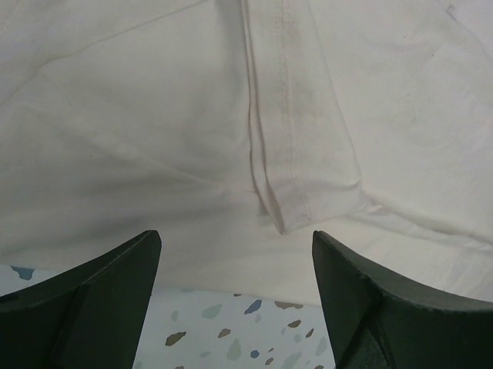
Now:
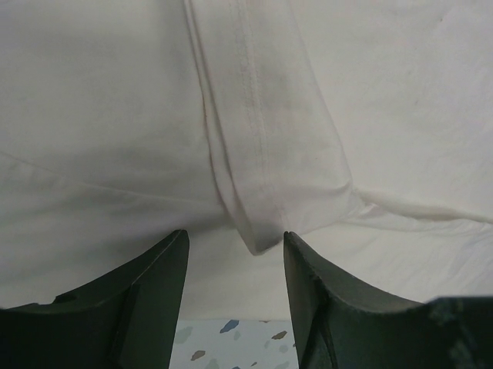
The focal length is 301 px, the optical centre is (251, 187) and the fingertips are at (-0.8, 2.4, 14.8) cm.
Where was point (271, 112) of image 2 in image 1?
[300, 118]
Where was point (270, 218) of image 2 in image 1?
[297, 202]
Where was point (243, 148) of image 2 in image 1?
[277, 146]
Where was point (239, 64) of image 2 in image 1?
[280, 80]
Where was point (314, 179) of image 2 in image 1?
[331, 175]
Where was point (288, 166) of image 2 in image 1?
[311, 163]
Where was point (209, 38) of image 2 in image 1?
[260, 59]
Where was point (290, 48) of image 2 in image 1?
[318, 70]
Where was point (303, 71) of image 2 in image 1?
[326, 87]
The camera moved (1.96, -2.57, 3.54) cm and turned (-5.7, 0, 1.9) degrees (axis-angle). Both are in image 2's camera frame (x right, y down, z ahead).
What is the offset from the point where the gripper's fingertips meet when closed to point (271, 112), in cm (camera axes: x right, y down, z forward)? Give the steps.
Same point in image 1: (300, 118)
Lens distortion: small
Without the rotation = (300, 118) rotated by (5.7, 0, -1.9) degrees = (299, 84)
Disparity in x = 299 - 271 = 28 px
Pixels from centre = 299 - 251 = 48 px
Depth = (focal length * move right - pixels from centre * move ahead) / disparity = (301 * 1.96 - 48 * 3.54) / 28 = (589.96 - 169.92) / 28 = 420.04 / 28 = 15.0 cm
Right of the camera = (x - centre x) * depth / focal length = (271 - 251) * 15.0 / 301 = 1.0 cm
Down from the camera = (y - centre y) * depth / focal length = (112 - 187) * 15.0 / 301 = -3.7 cm
Offset = (right, down, depth) - fingertips = (1.0, -3.7, 15.0) - (-0.8, 2.4, 14.8) = (1.8, -6.1, 0.2) cm
Would closing now pinch that exact spot? no
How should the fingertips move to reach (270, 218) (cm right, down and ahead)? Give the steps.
Same point in image 1: (297, 202)
Lens distortion: small
Without the rotation = (297, 202) rotated by (5.7, 0, -1.9) degrees = (297, 171)
Disparity in y = 171 - 218 = -47 px
Pixels from centre = 171 - 187 = -16 px
Depth = (focal length * move down - pixels from centre * move ahead) / disparity = (301 * (-2.57) - (-16) * 3.54) / (-47) = (-773.57 - (-56.64)) / (-47) = -716.93 / (-47) = 15.3 cm
Right of the camera = (x - centre x) * depth / focal length = (270 - 251) * 15.3 / 301 = 1.0 cm
Down from the camera = (y - centre y) * depth / focal length = (218 - 187) * 15.3 / 301 = 1.6 cm
Offset = (right, down, depth) - fingertips = (1.0, 1.6, 15.3) - (-0.8, 2.4, 14.8) = (1.8, -0.8, 0.5) cm
Would closing now pinch that exact spot? maybe
